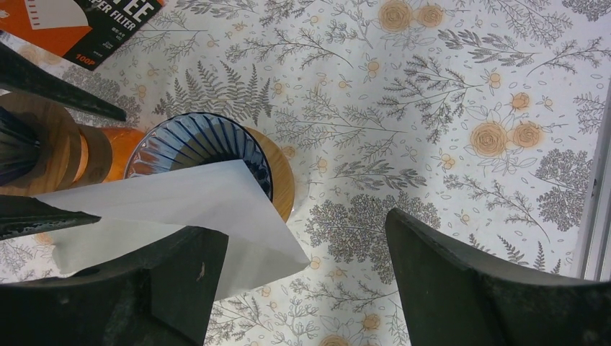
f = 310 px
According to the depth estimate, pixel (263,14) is 0.391 m from the camera.
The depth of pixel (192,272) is 0.103 m.
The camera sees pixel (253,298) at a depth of 0.379 m.
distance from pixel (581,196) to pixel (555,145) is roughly 0.062 m
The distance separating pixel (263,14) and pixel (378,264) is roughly 0.337 m.
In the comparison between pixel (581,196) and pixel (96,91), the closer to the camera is pixel (581,196).
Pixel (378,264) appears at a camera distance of 0.363 m.
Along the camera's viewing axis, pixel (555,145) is 0.345 m out.
